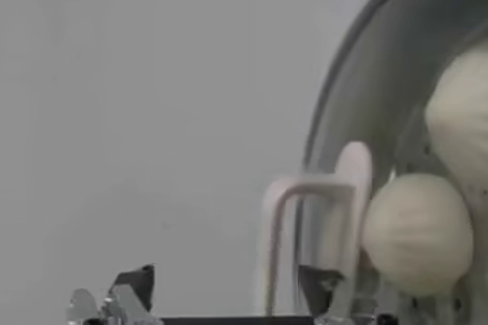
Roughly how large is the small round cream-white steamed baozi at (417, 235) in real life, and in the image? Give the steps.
Physical size: about 7.5 cm
Edge pixels: (417, 174), (417, 296)
Size in pixels = 296 - 174 = 122 px
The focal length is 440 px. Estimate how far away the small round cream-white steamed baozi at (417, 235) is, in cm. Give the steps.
Distance from the camera = focal length * physical size / size in pixels = 440 * 7.5 / 122 = 27.0 cm
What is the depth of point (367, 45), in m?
0.286
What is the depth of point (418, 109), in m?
0.301
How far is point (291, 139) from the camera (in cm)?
53.6
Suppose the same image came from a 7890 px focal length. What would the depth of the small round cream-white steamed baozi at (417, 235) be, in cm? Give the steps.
Distance from the camera = focal length * physical size / size in pixels = 7890 * 7.5 / 122 = 485.0 cm
